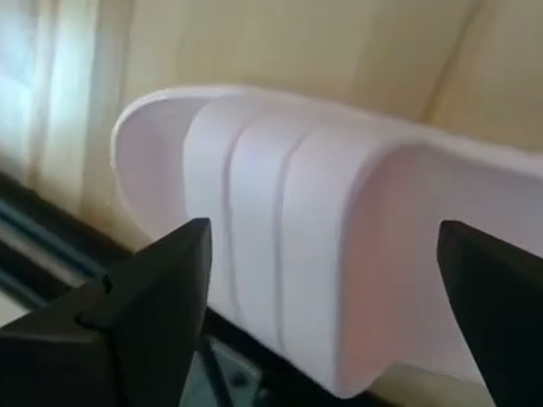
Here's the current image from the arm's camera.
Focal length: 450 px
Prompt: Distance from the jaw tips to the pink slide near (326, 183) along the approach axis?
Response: approximately 2.6 cm

